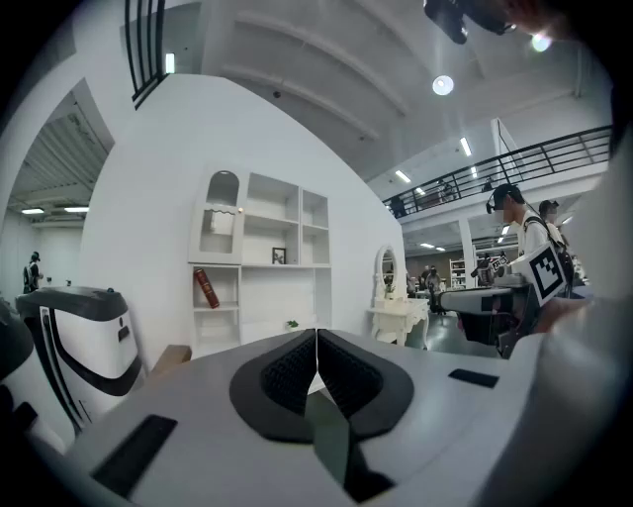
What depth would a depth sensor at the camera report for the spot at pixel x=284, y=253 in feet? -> 4.1
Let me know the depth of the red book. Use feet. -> 2.2
